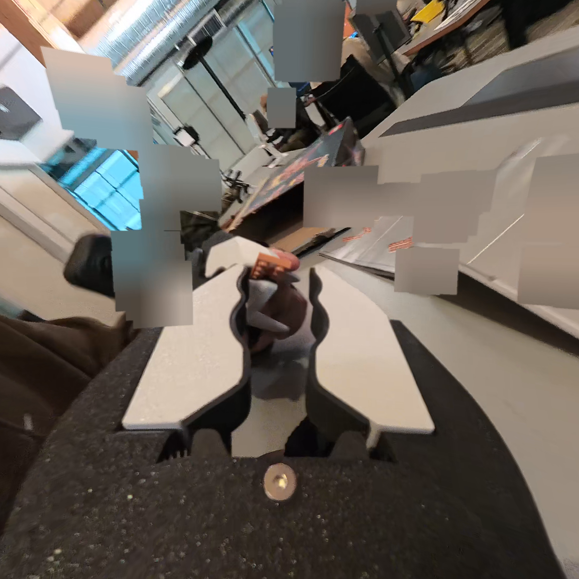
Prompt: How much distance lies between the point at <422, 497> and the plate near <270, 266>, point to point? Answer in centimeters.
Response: Straight line: 11.3 centimeters.

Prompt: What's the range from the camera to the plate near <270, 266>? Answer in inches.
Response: The plate near <270, 266> sits about 5.8 inches away.

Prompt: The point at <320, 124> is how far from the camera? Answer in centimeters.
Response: 466.5 centimeters, roughly.

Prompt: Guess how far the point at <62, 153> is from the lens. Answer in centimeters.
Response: The camera is 396.7 centimeters from the point at <62, 153>.

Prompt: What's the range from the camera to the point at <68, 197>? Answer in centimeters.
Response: That's 346.7 centimeters.

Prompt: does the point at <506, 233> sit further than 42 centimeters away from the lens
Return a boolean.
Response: false

